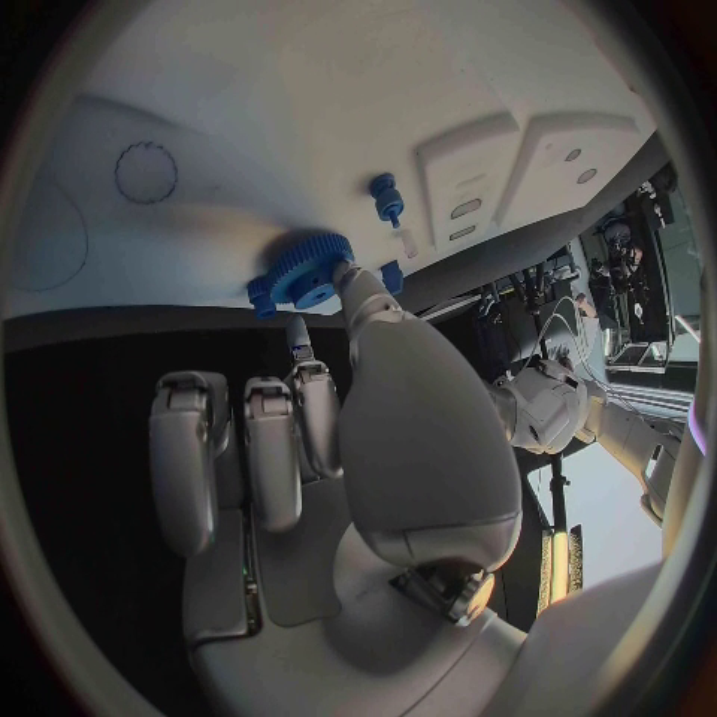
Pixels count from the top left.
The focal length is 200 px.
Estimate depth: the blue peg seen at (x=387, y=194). Roughly 84 millimetres.
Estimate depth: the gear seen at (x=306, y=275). Roughly 122 millimetres.
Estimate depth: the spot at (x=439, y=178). Roughly 81 millimetres.
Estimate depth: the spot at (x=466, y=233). Roughly 149 millimetres.
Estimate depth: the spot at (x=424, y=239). Roughly 158 millimetres.
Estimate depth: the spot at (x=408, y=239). Roughly 138 millimetres.
